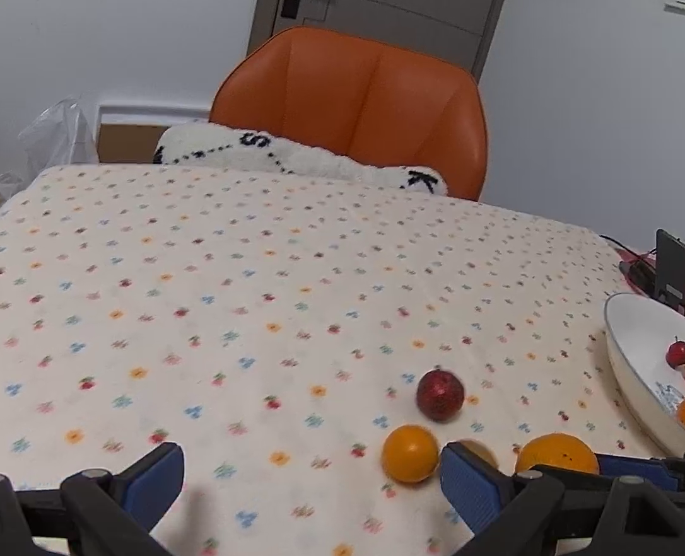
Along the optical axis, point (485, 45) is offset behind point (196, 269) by 1.328 meters.
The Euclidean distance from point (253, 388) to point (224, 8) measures 1.525 meters.
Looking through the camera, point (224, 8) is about 1.349 meters away.
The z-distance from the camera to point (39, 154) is 1.194 meters.
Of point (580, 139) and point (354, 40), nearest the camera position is point (354, 40).
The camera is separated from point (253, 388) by 0.216 meters.
